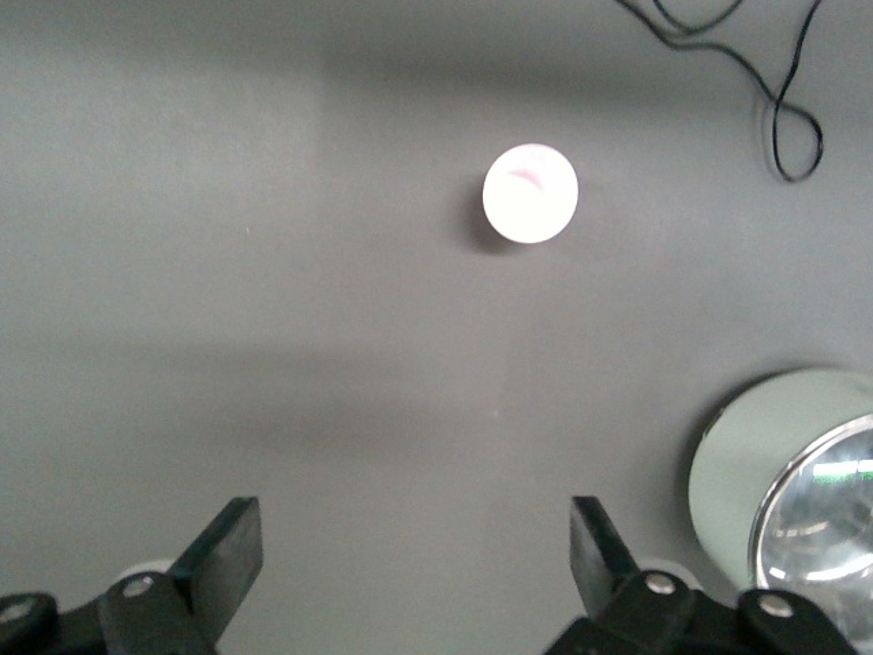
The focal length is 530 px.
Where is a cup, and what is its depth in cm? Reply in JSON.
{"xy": [531, 194], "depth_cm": 50.2}
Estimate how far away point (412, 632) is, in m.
0.598
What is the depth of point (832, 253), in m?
0.516
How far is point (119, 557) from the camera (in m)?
0.581
